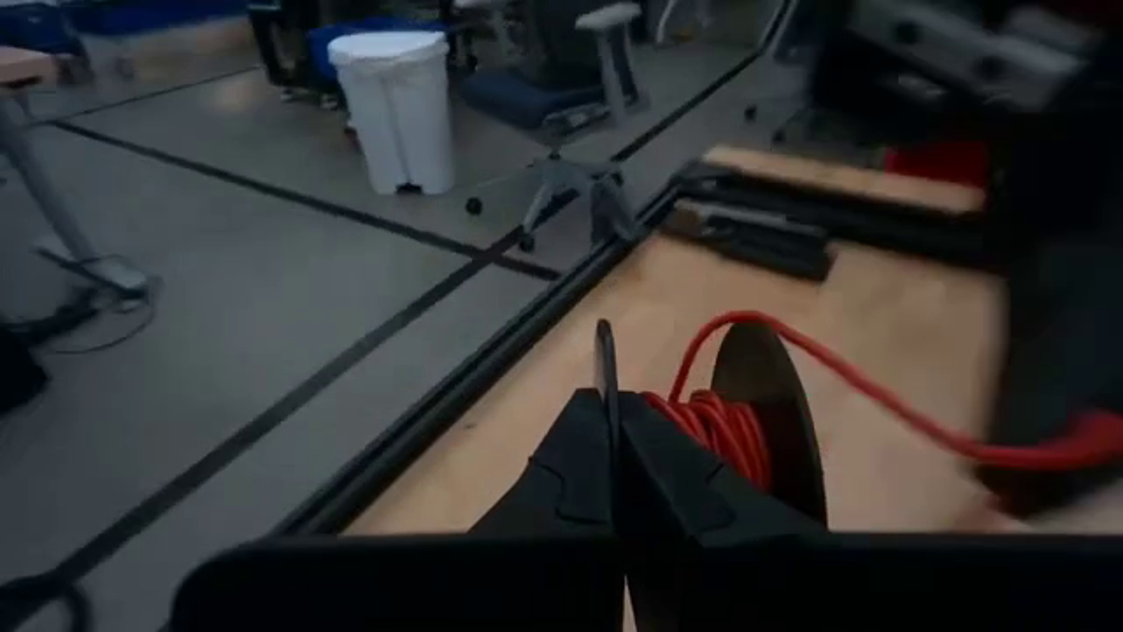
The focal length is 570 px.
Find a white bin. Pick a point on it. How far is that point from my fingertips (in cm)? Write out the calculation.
Where the fingertips would meet: pixel (617, 420), depth ≈ 11.0 cm
White bin: pixel (388, 62), depth ≈ 210.3 cm
Forward = object depth − fingertip depth = 210.3 − 11.0 = 199.3 cm
Right of the fingertips ≈ -66.8 cm
Down from the fingertips ≈ -98.3 cm
Total distance = √(forward² + right² + down²) = √(199.3² + (-66.8)² + (-98.3)²) = 232.0 cm
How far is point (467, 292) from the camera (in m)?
1.868
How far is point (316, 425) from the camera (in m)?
1.433
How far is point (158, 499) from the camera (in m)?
1.275
